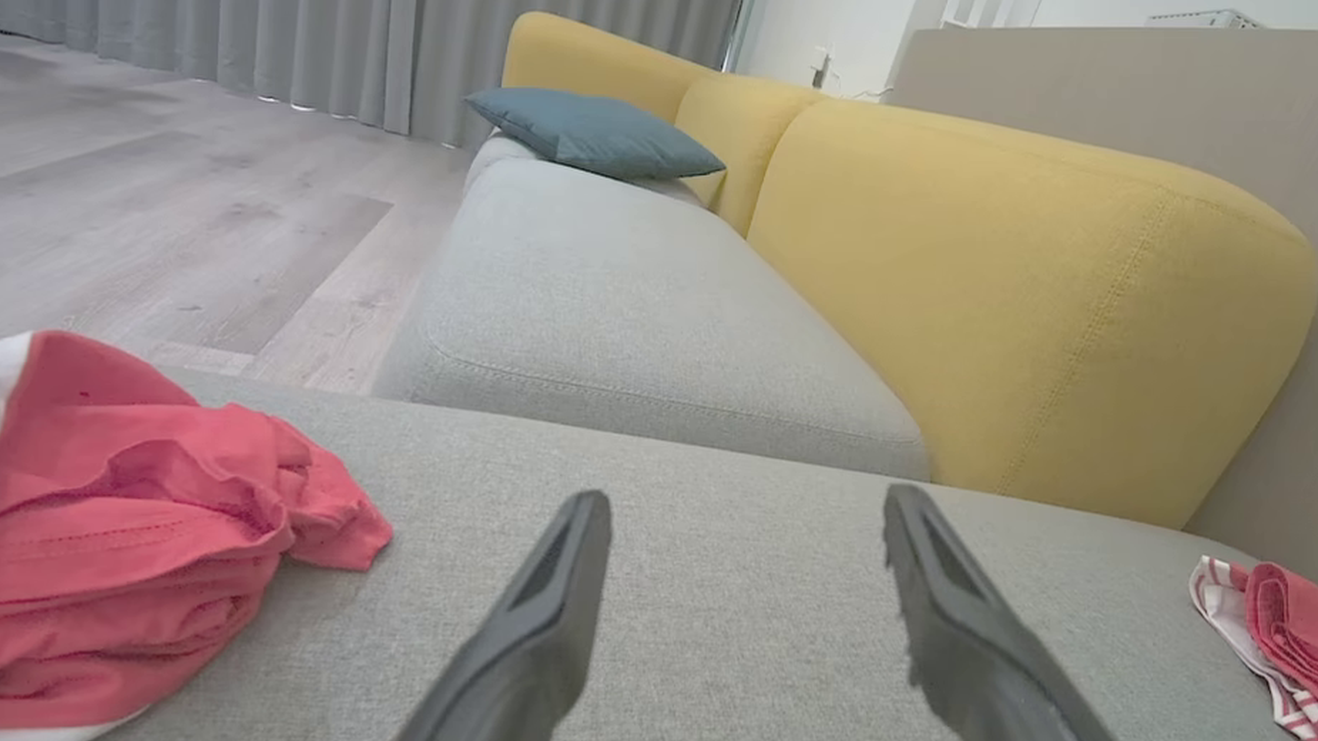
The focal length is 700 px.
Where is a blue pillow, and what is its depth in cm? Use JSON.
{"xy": [592, 134], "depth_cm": 156.8}
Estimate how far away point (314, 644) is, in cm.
24.3
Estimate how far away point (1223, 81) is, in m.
0.90
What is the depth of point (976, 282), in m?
0.82
